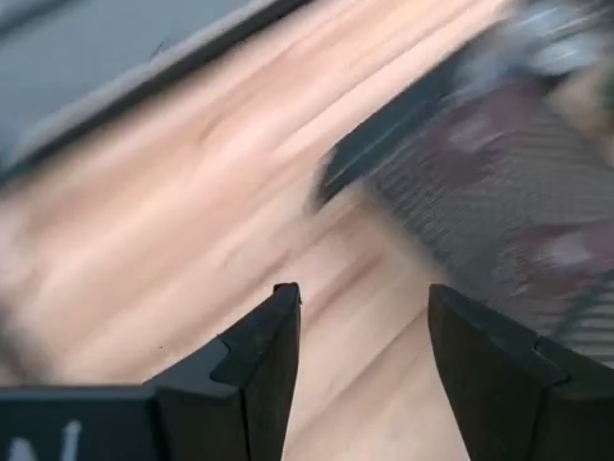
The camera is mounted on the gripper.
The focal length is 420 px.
Is the separation between point x=609, y=74 and the camera under 30 cm? (yes/no)
=> No.
Estimate the distance that separates point x=371, y=296 and point x=192, y=332. Give it in centimetres. Just the number.
=> 19.4
How far back from the lens is point x=181, y=208 in centimetres? Just the number.
=> 46.3
